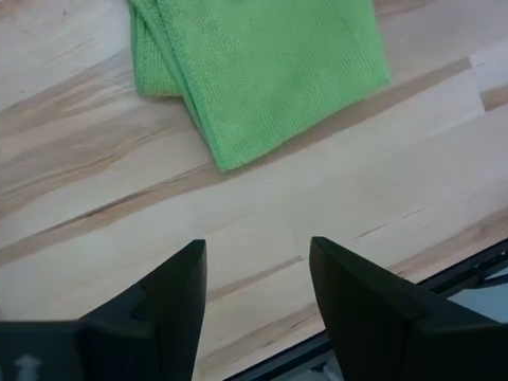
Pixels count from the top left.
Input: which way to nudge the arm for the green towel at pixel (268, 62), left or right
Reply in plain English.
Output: In this image, the green towel sits on the gripper's right.
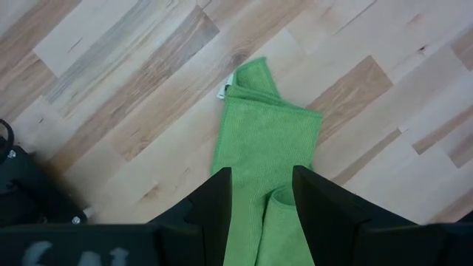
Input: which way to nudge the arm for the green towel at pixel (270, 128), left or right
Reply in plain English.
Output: In this image, the green towel at pixel (270, 128) sits on the gripper's right.
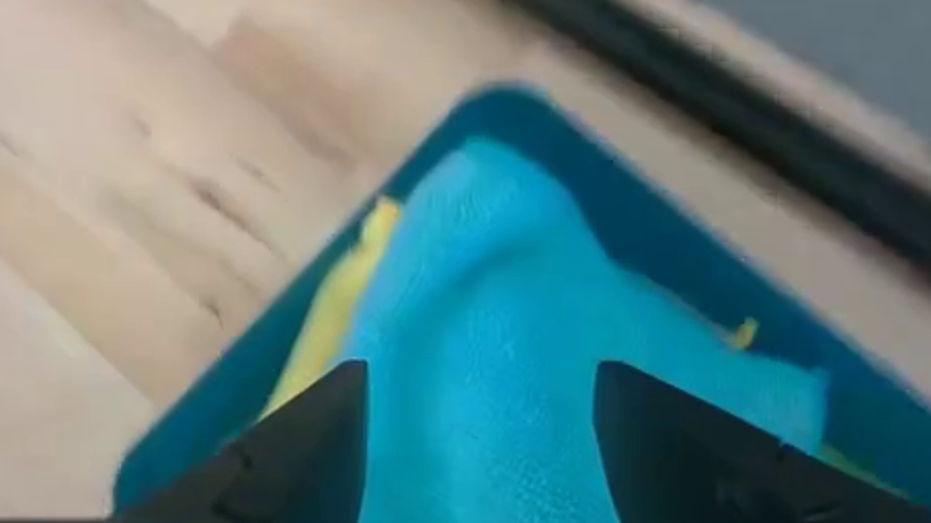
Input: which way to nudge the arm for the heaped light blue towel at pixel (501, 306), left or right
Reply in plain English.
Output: In this image, the heaped light blue towel at pixel (501, 306) sits on the gripper's right.
